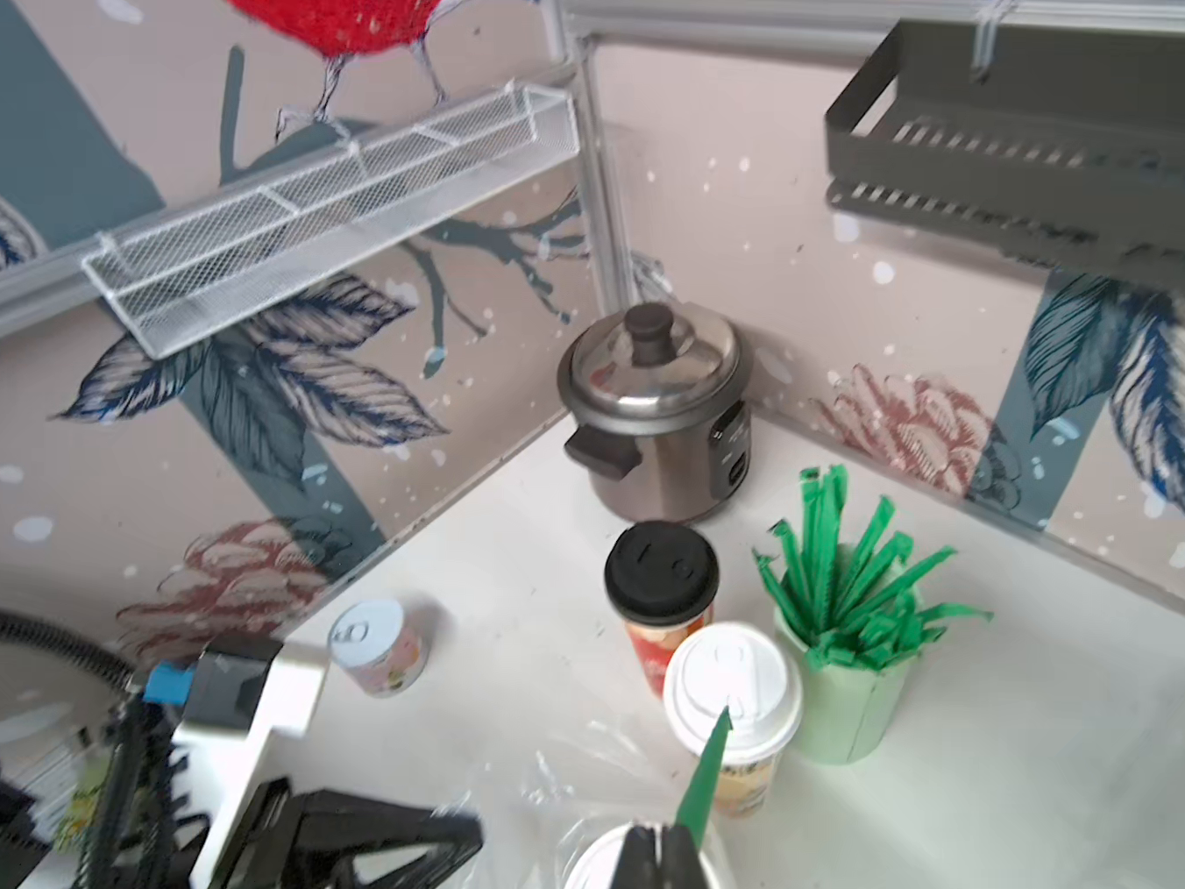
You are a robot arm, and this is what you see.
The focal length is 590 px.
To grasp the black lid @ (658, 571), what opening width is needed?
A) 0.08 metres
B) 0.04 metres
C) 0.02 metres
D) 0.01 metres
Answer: A)
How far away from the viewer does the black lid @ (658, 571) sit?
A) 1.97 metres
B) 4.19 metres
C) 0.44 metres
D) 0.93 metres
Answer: C)
